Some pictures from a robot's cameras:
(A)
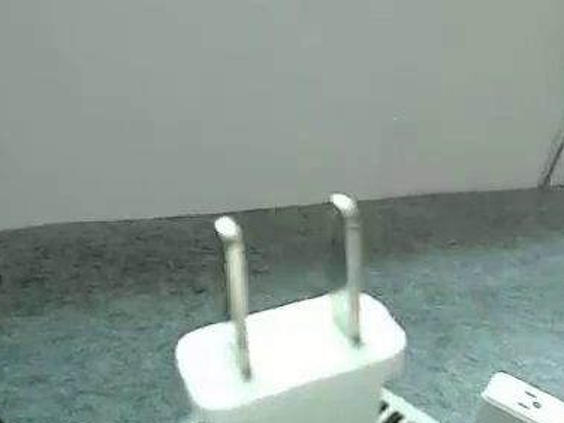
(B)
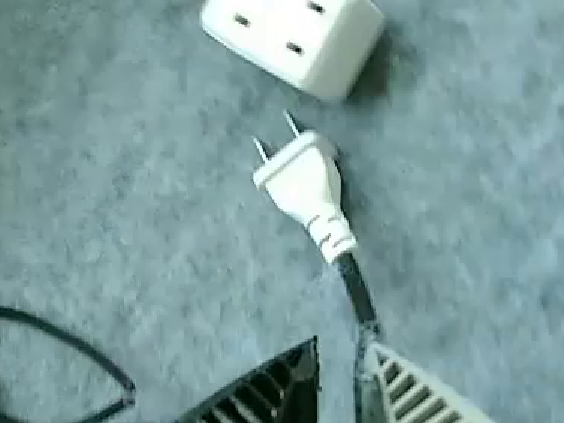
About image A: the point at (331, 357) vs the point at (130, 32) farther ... point at (130, 32)
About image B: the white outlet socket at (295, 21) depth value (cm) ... 18.7
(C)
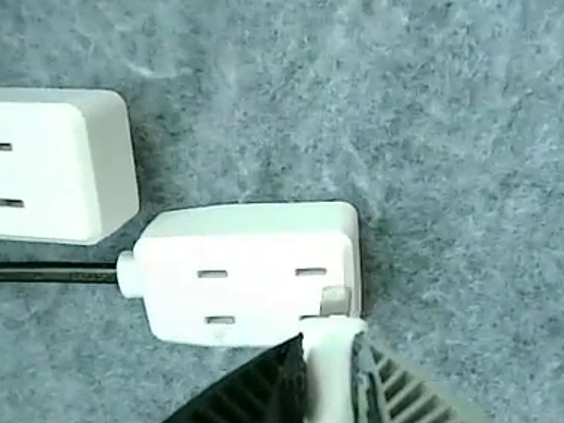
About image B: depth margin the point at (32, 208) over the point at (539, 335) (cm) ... 10.3
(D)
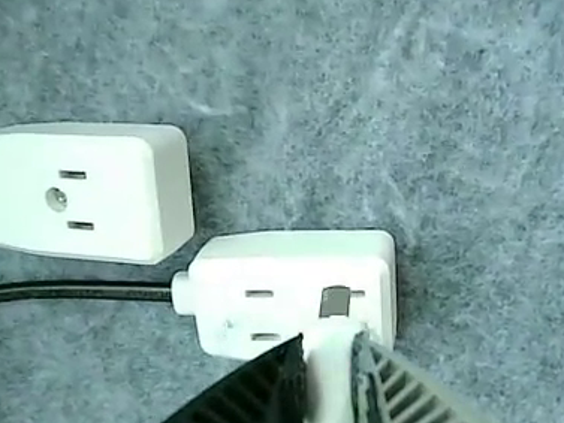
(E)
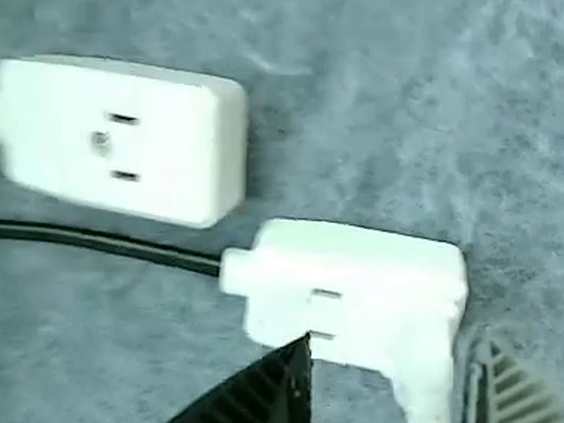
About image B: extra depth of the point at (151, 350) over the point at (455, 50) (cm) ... 4.7
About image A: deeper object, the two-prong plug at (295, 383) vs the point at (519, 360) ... point at (519, 360)
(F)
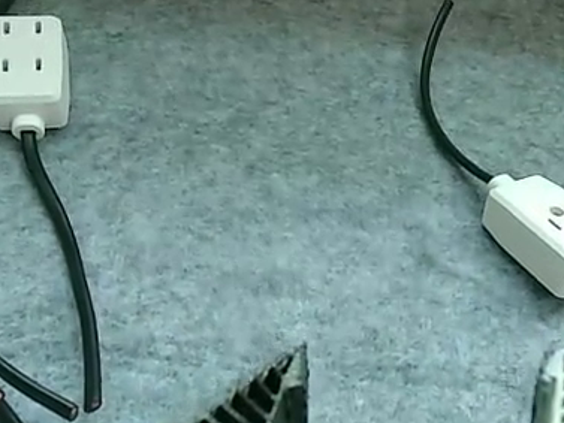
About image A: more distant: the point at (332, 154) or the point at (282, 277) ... point at (332, 154)
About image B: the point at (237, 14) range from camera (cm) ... 20.1
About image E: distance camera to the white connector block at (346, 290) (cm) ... 14.8
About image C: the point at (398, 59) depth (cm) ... 15.1
